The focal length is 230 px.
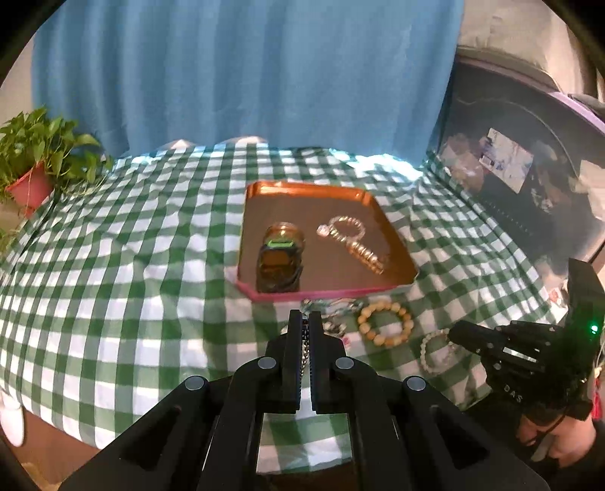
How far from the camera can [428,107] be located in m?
0.470

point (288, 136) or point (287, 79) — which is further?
point (288, 136)

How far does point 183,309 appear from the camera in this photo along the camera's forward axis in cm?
23.7

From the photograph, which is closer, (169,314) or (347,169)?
(169,314)

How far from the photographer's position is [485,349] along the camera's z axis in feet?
0.487

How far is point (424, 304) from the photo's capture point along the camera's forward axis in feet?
0.948

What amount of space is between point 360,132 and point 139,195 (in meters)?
0.547

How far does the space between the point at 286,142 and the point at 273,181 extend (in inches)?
7.44

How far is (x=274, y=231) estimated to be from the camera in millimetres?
357

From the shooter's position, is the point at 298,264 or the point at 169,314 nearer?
the point at 169,314

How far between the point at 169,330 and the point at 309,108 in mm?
535

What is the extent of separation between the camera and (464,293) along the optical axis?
0.296 meters

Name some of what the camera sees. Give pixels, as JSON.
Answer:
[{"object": "thin chain necklace", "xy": [304, 353]}, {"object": "trailing strand", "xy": [349, 235]}]

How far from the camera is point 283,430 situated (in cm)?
17.1

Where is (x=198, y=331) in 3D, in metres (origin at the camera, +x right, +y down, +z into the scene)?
(-0.113, 0.083, 0.224)

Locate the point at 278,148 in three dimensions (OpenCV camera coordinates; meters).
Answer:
(-0.068, -0.297, 0.600)

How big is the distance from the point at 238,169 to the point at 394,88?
442 millimetres

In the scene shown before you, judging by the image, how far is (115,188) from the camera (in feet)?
1.284
